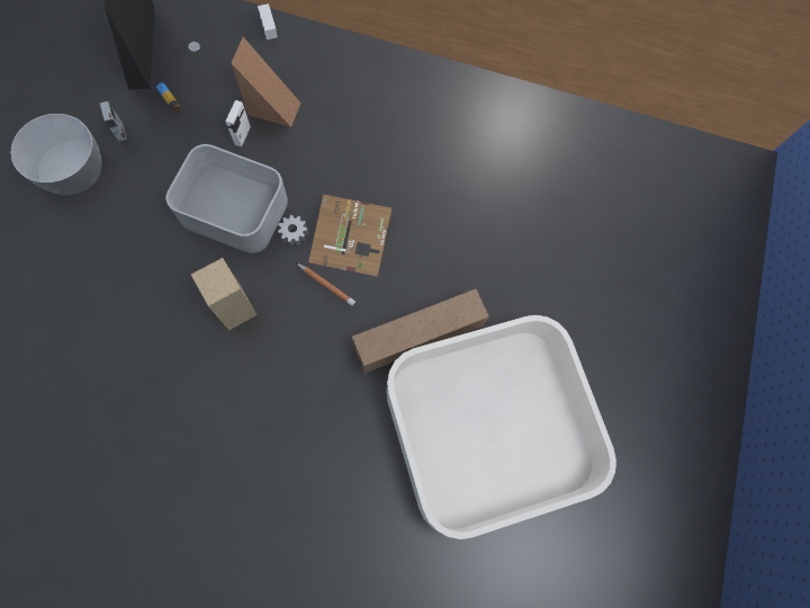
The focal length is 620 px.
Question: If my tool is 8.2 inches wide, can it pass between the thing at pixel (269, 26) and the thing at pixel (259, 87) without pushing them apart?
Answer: No.

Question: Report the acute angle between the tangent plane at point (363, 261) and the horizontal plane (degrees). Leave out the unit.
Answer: 12

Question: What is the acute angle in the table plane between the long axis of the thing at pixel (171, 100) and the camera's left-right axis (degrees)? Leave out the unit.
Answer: 54

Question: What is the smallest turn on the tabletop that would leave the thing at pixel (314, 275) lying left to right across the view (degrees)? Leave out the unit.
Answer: 36

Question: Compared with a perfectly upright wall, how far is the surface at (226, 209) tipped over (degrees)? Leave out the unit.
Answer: 90

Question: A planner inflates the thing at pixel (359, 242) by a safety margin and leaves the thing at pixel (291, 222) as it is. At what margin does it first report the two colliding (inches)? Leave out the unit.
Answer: 0.4

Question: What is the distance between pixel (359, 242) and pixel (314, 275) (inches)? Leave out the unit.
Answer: 3.2

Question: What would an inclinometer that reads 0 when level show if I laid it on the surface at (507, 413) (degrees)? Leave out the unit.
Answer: 0

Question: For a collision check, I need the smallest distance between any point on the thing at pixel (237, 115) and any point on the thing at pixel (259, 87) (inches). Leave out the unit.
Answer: 0.8

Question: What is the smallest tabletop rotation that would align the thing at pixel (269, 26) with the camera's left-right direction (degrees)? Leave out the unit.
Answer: 73

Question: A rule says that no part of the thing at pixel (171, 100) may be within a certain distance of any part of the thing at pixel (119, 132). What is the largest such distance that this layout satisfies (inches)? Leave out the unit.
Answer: 2.9

